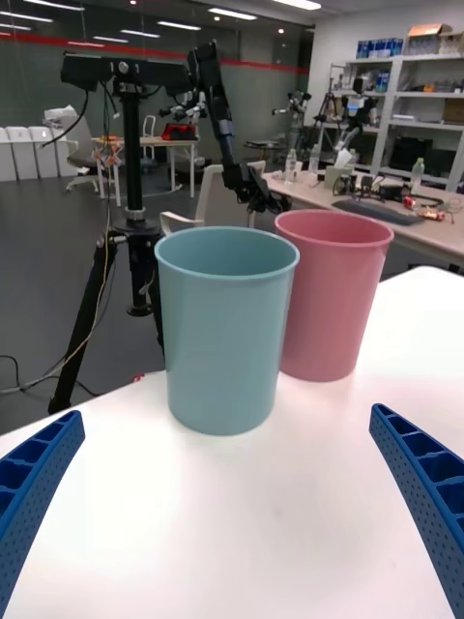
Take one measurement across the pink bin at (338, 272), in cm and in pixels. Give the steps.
True span: about 26.2 cm
Opposite edges: (334, 212), (334, 379)
Span in pixels = 379 - 212 = 167 px
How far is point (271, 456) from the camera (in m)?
0.455
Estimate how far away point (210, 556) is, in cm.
34.9
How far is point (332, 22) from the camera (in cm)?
706.7
